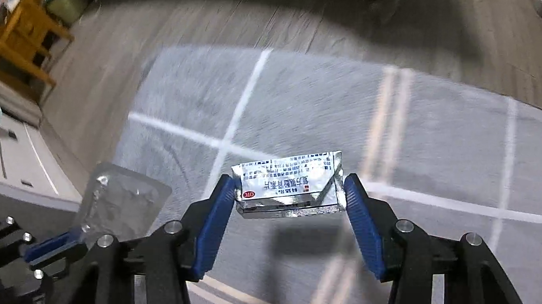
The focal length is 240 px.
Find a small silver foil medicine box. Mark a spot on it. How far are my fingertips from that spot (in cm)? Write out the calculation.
Where the fingertips would meet: at (291, 188), depth ≈ 12.9 cm
Small silver foil medicine box: at (293, 186), depth ≈ 12.1 cm
Ahead = object depth - fingertip depth = 12.1 - 12.9 = -0.8 cm
Right of the fingertips ≈ 0.1 cm
Down from the fingertips ≈ -0.3 cm
Distance = √(ahead² + right² + down²) = √((-0.8)² + 0.1² + (-0.3)²) = 0.9 cm
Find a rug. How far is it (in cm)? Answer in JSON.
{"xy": [288, 298], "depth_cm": 15.2}
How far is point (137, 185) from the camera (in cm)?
20.5
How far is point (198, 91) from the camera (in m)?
0.230
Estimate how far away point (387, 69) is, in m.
0.199
